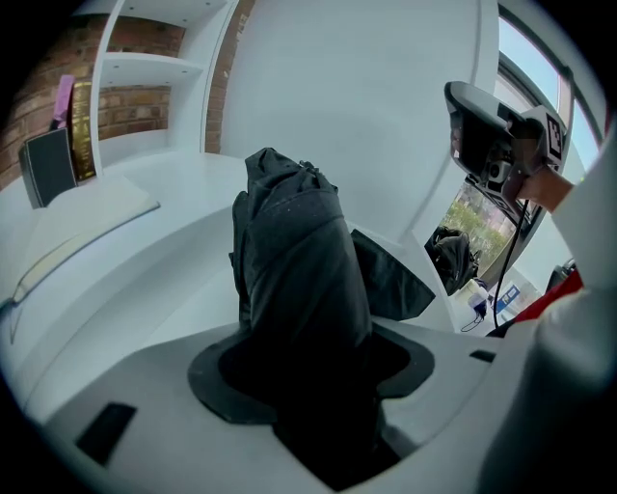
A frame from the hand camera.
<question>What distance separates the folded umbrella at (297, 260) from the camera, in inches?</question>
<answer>3 in</answer>
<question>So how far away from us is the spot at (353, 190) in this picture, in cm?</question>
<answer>60 cm</answer>
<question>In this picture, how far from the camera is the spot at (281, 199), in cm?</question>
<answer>8 cm</answer>
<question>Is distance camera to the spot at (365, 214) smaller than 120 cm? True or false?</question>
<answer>True</answer>
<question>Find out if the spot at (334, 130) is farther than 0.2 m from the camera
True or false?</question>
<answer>True</answer>
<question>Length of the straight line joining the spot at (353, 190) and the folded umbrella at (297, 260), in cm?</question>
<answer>61 cm</answer>
